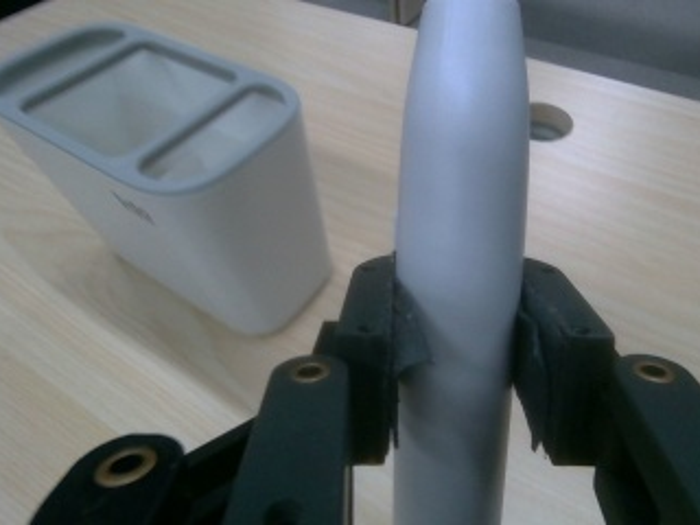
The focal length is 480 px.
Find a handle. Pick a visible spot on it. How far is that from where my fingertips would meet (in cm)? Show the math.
Where the fingertips would meet: pixel (445, 290), depth: about 11.2 cm
Handle: pixel (456, 219), depth: about 8.3 cm
Ahead = object depth - fingertip depth = 8.3 - 11.2 = -2.9 cm
Right of the fingertips: about 0.0 cm
Down from the fingertips: about -1.4 cm
Straight-line distance = sqrt(ahead^2 + right^2 + down^2) = sqrt((-2.9)^2 + 0.0^2 + (-1.4)^2) = 3.2 cm
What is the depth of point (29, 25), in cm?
47.3
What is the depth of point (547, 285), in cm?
9.0
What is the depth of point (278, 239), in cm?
21.5
